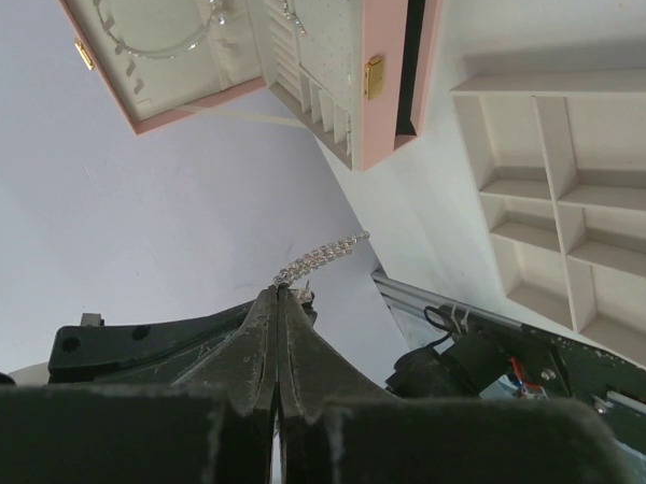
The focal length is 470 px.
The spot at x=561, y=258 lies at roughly 366 millimeters from the camera.
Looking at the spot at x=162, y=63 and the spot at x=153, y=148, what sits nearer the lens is the spot at x=162, y=63.
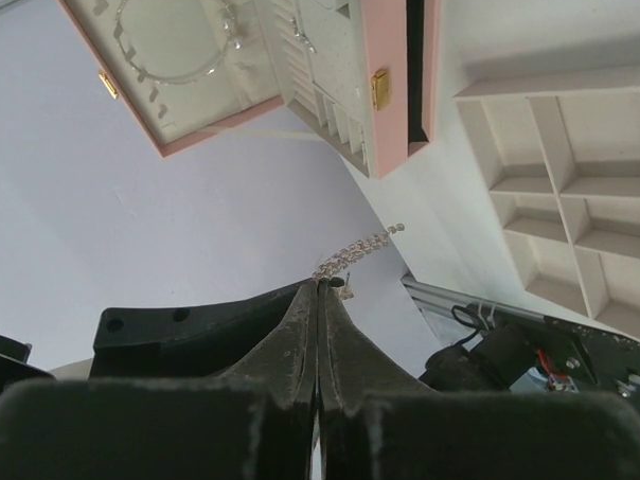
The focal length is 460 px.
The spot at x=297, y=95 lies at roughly 544 millimeters from the camera.
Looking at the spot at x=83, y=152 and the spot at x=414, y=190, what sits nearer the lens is the spot at x=414, y=190.
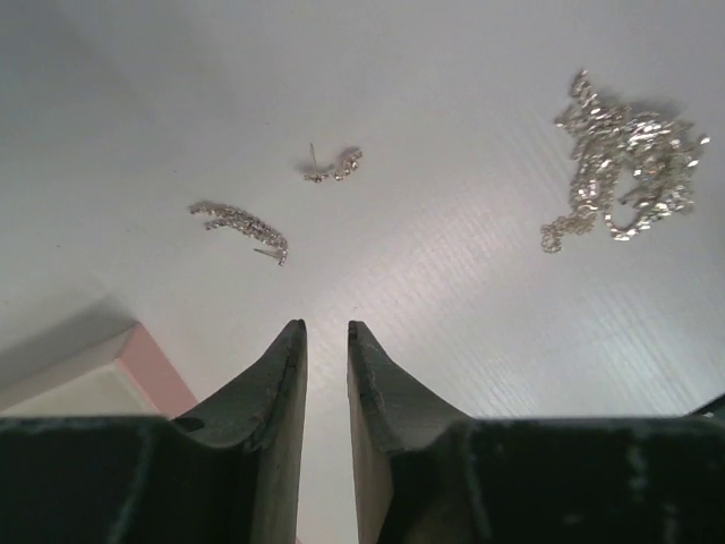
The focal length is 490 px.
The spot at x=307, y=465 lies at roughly 264 millimeters from the camera.
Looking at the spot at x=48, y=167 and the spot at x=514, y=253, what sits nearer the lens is the spot at x=48, y=167.
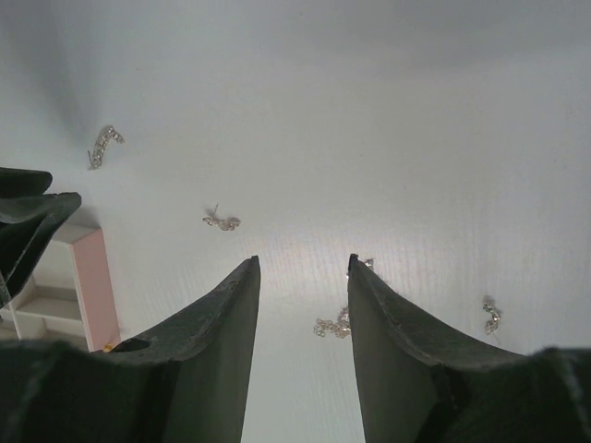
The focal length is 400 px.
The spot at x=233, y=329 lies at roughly 91 millimeters from the camera.
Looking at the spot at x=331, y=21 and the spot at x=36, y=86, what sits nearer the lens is the spot at x=331, y=21.
